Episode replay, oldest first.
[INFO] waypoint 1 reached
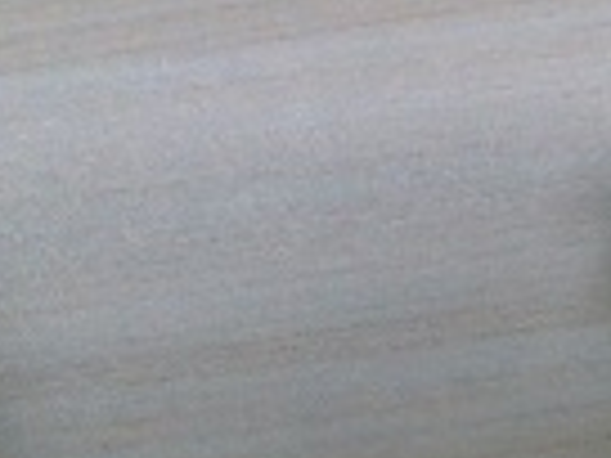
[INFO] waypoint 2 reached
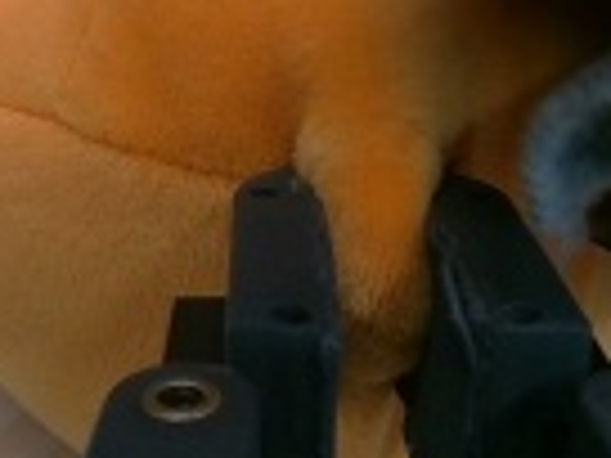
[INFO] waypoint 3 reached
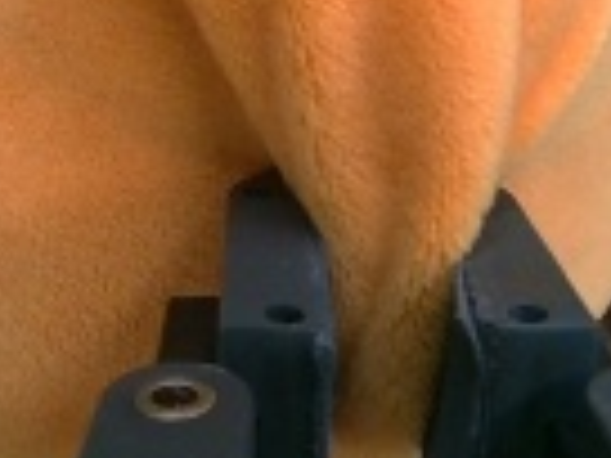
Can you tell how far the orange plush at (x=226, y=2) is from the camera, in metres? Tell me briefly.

It's roughly 0.086 m from the lens.

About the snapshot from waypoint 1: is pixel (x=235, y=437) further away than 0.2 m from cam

No.

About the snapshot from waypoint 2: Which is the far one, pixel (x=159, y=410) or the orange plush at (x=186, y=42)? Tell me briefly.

Looks like the orange plush at (x=186, y=42).

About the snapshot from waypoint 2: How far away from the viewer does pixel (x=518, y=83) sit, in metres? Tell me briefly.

It's about 0.107 m away.

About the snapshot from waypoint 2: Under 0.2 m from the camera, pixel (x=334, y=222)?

Yes.

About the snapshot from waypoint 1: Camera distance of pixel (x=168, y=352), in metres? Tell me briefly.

Looks like 0.101 m.

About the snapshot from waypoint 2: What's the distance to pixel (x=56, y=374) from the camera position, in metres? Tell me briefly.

I'd estimate 0.125 m.

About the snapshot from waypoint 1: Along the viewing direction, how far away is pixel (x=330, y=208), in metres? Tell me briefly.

Looks like 0.108 m.

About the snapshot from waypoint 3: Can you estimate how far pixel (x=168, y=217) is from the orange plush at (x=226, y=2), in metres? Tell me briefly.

Roughly 0.023 m in a straight line.

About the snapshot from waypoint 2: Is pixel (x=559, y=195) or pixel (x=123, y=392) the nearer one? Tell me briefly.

The closer one is pixel (x=123, y=392).

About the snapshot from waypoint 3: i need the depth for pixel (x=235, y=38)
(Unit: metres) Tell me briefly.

Around 0.087 m.

